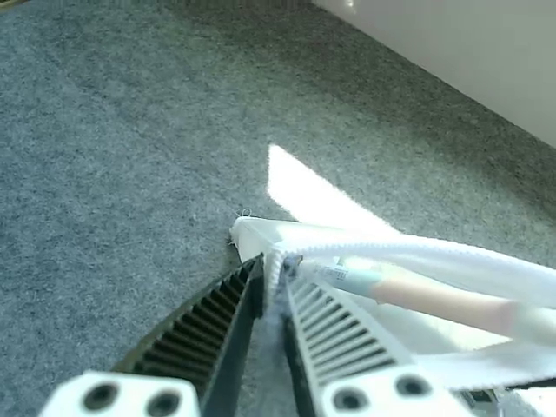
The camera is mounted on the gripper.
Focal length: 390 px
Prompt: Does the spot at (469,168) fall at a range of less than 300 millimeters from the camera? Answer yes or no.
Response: No.

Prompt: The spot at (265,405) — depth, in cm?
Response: 24.3

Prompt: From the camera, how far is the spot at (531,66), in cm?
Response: 39.9

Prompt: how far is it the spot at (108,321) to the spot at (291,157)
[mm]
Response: 203

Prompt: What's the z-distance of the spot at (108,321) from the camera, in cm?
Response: 26.4

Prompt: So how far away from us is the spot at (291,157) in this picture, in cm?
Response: 36.5

